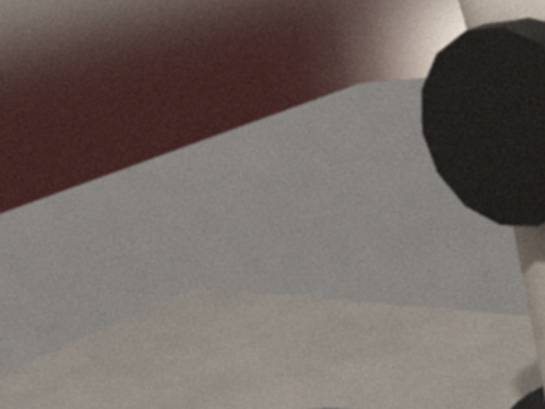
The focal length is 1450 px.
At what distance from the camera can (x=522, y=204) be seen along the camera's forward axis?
1.954 ft

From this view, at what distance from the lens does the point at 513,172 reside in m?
0.594

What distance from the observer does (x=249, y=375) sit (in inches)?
36.09

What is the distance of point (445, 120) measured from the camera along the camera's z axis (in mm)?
611

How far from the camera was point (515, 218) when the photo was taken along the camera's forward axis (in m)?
0.601

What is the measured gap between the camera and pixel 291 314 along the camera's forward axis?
102.9cm

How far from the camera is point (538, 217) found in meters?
0.592

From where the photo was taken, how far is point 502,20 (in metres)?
0.593
